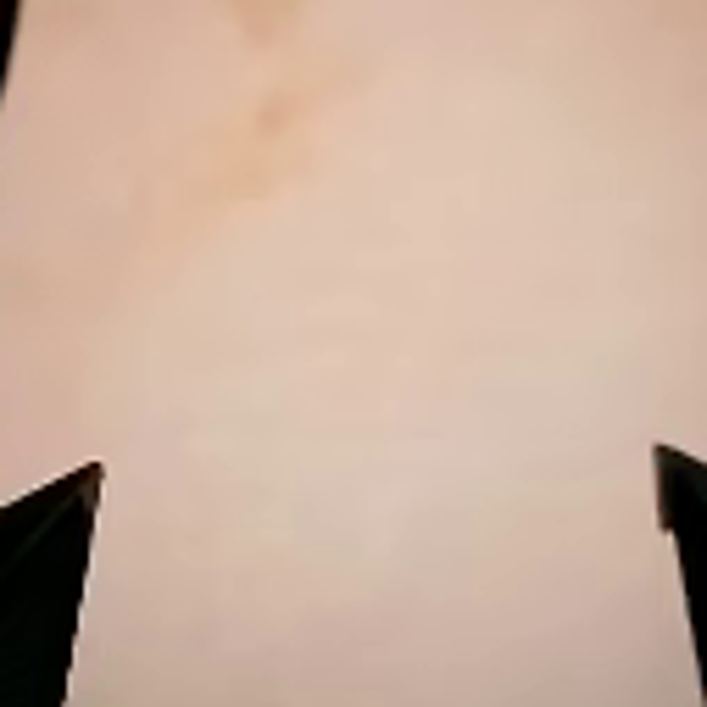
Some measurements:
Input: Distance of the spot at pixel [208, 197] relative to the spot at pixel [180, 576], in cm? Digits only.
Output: 8.5
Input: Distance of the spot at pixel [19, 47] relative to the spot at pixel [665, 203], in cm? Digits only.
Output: 14.7
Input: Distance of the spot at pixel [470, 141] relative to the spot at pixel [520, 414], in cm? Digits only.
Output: 6.2
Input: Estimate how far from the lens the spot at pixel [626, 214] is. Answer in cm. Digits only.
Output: 29.7
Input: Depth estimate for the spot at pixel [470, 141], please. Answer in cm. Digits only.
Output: 29.6
